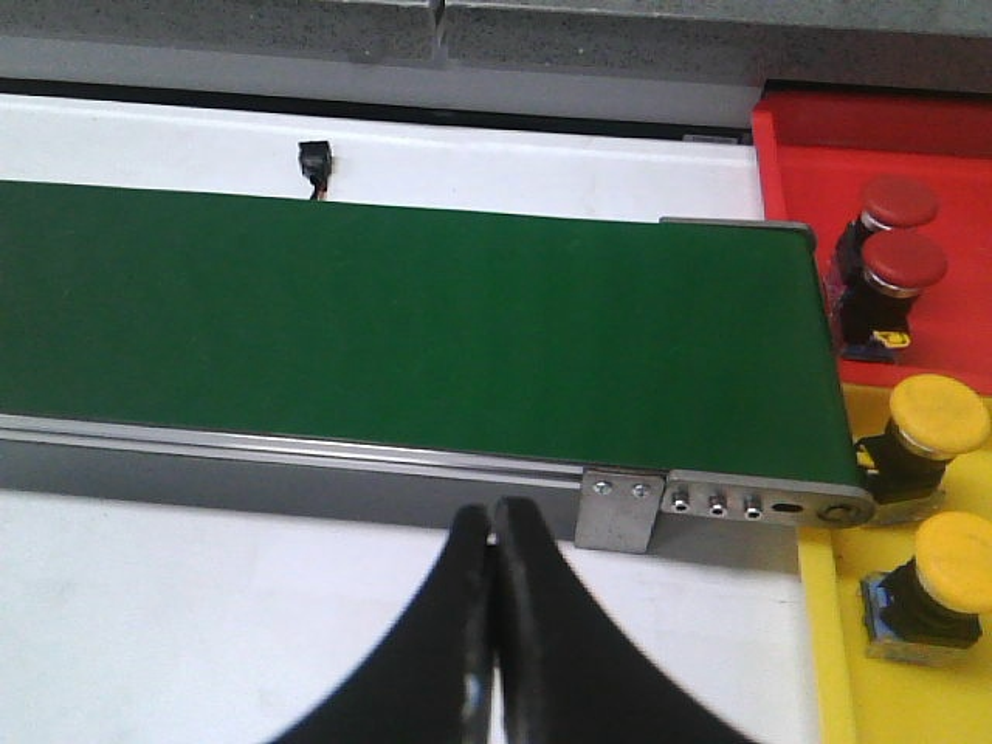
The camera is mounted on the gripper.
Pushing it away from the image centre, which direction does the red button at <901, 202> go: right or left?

right

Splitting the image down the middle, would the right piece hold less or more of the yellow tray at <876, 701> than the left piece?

more

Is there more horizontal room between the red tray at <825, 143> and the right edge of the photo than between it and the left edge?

no

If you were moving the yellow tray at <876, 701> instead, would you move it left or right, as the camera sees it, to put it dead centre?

left

